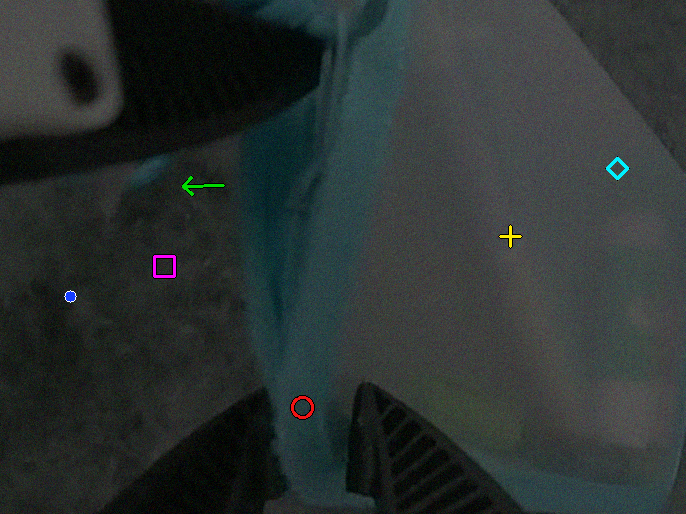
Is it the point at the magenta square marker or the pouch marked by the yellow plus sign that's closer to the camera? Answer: the point at the magenta square marker
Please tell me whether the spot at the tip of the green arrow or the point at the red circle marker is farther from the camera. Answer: the spot at the tip of the green arrow
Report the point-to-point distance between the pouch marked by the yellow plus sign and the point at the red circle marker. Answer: 14.5 centimetres
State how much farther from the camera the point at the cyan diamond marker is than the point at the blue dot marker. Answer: 8.8 centimetres
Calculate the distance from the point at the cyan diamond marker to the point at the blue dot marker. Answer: 21.6 centimetres
